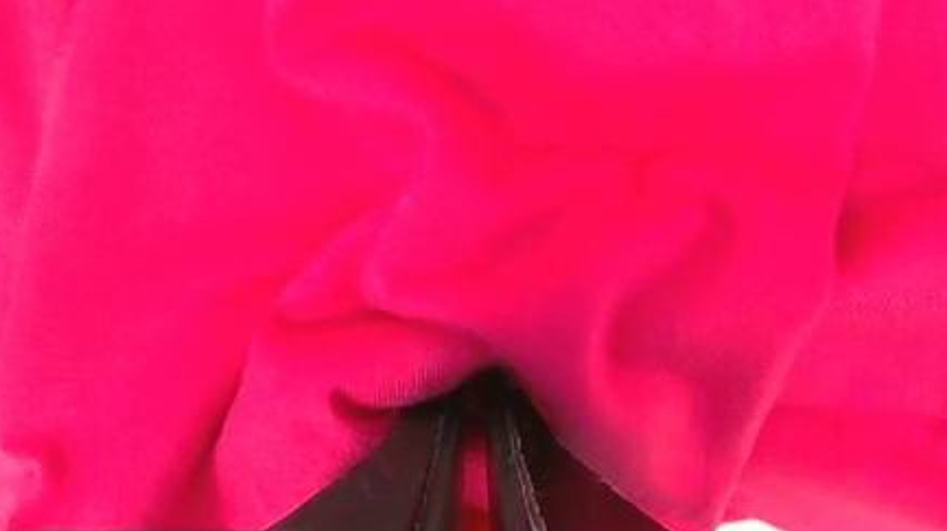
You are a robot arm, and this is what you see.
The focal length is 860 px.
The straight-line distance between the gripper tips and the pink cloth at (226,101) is 6.2 centimetres.
